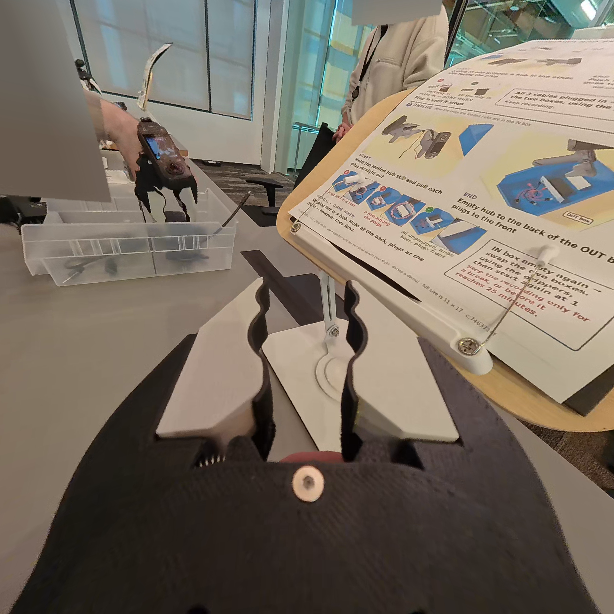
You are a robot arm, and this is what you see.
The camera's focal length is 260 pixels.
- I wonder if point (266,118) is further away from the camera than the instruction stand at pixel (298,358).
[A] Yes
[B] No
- A
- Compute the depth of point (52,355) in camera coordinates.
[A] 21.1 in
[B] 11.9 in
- B
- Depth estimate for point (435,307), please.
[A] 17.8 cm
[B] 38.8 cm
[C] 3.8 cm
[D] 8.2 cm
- A
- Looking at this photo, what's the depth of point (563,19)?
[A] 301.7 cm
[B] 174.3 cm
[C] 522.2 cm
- A
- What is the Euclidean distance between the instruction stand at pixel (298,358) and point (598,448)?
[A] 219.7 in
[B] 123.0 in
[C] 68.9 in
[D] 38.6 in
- C
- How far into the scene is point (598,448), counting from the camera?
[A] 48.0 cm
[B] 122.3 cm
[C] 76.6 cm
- B
